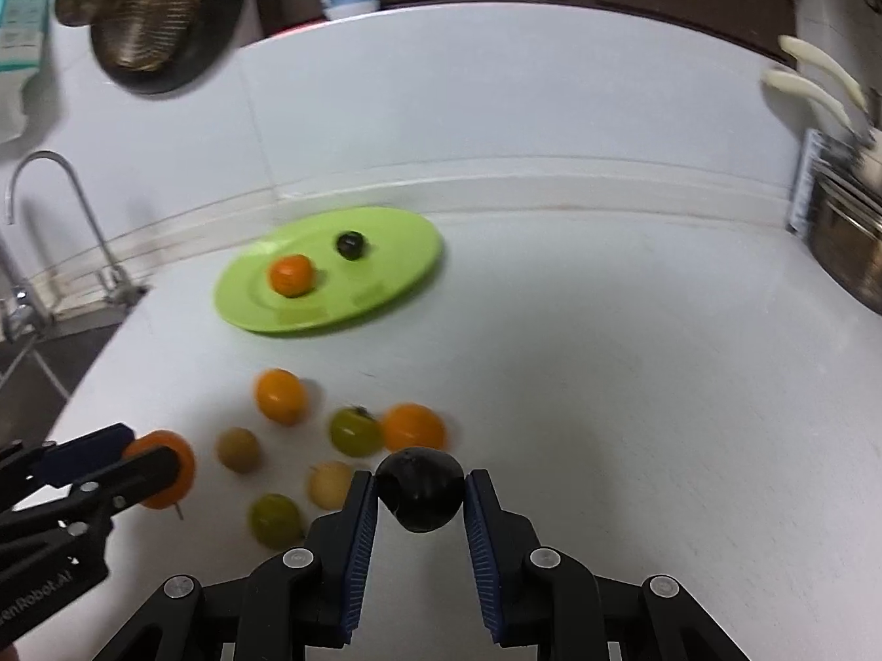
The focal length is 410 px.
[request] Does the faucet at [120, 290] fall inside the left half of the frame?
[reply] yes
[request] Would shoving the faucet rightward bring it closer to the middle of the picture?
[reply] yes
